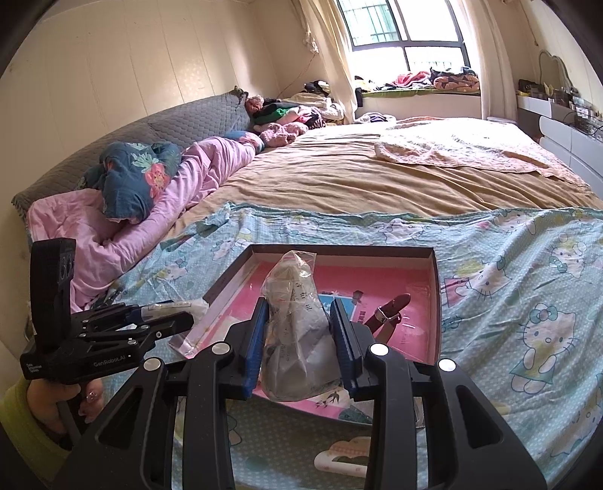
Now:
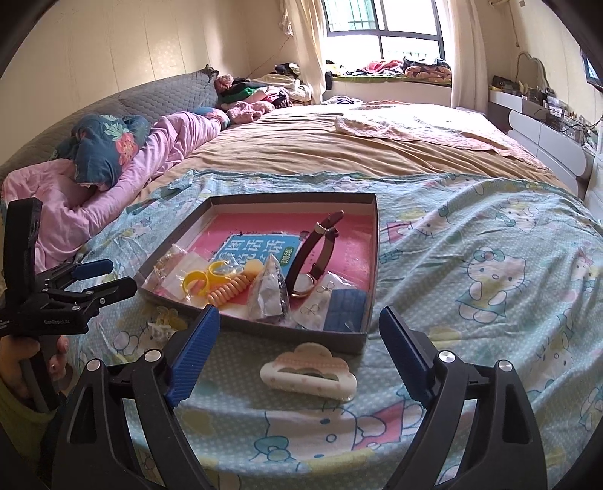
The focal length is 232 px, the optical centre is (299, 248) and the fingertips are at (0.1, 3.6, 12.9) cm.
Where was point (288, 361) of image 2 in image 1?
[343, 450]
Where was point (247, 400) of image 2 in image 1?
[298, 479]
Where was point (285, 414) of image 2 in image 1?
out of view
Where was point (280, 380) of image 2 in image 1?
[333, 469]
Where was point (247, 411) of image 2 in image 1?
[297, 488]
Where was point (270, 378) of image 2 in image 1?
[323, 467]
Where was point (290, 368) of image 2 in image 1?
[344, 457]
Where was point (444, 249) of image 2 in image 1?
[503, 313]
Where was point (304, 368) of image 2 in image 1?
[358, 456]
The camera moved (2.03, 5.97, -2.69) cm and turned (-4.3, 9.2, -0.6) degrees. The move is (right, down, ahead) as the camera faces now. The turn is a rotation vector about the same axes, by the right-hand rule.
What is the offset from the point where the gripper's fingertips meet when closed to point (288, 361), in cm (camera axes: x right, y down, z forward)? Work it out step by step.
Same point in image 1: (343, 450)
Lens distortion: too large to triangulate
Estimated depth ≈ 17.1 cm
Right of the camera ≈ -0.9 cm
Down from the camera ≈ 9.1 cm
From the fingertips = (right, down, depth) - fingertips = (-0.9, 9.1, 17.1) - (0.1, 3.6, 12.9) = (-1.0, 5.5, 4.2) cm
Between the fingers? no
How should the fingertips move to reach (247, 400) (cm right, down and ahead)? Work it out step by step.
Same point in image 1: (298, 479)
Lens distortion: too large to triangulate
Estimated depth ≈ 16.4 cm
Right of the camera ≈ -4.4 cm
Down from the camera ≈ 13.1 cm
From the fingertips = (right, down, depth) - fingertips = (-4.4, 13.1, 16.4) - (0.1, 3.6, 12.9) = (-4.5, 9.5, 3.5) cm
Between the fingers? no
